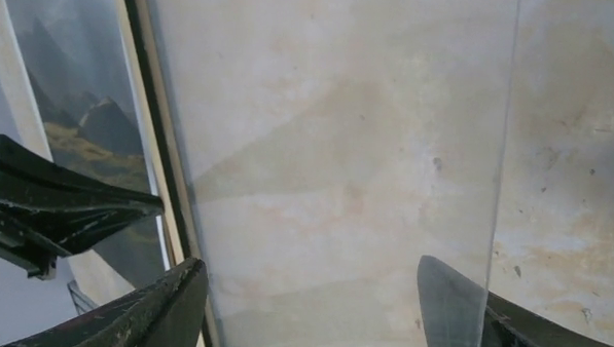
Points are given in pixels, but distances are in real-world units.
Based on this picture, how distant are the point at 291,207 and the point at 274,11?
0.11m

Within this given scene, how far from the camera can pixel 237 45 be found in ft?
0.88

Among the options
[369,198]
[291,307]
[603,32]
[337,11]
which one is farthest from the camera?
[291,307]

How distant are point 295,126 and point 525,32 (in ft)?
0.43

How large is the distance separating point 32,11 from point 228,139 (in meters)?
0.33

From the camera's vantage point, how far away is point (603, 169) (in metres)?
0.15

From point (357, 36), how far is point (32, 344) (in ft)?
0.57

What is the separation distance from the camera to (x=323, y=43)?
0.22 meters

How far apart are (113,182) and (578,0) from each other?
1.475ft

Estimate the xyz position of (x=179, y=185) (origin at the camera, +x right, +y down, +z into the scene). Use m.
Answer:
(-0.106, 0.010, 0.375)

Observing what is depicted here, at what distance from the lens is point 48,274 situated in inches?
13.17

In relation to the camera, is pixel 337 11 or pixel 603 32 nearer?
pixel 603 32

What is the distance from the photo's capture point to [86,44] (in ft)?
1.36

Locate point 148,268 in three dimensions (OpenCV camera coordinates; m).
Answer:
(-0.174, 0.105, 0.489)

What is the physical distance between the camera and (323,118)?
0.24m

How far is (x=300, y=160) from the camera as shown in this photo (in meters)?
0.26

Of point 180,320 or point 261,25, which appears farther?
point 261,25

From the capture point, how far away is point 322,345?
0.30 metres

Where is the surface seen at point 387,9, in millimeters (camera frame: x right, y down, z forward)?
(34, -69, 191)

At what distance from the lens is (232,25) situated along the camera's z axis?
10.46 inches

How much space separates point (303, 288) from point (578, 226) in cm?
18.2

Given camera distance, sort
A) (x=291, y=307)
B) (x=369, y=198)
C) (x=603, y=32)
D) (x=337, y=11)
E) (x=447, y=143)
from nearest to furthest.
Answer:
(x=603, y=32) < (x=447, y=143) < (x=337, y=11) < (x=369, y=198) < (x=291, y=307)

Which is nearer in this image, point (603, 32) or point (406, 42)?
point (603, 32)
